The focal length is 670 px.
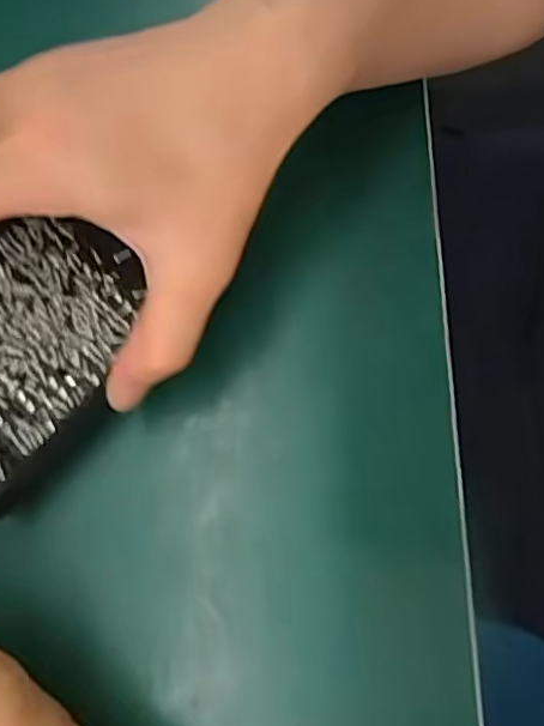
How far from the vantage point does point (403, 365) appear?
0.291 m

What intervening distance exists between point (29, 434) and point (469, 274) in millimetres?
303

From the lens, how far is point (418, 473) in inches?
11.38

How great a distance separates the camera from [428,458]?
0.289 m

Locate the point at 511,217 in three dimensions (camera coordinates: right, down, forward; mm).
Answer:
(154, -98, 426)

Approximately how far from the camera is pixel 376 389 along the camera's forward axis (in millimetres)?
292

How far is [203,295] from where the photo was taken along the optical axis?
228 mm

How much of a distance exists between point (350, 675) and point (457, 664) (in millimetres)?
42

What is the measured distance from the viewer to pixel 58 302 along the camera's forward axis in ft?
0.885

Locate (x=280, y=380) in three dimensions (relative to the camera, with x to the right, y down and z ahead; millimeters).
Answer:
(4, 4, 292)

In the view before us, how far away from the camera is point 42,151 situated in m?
0.197

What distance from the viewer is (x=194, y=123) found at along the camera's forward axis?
208mm

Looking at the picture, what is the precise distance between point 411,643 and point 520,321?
0.238m

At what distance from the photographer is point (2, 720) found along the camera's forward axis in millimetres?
210

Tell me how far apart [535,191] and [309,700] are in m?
0.314

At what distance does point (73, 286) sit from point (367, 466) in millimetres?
143

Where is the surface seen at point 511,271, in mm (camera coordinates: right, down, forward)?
(156, -65, 438)

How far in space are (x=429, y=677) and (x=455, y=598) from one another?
1.20 inches
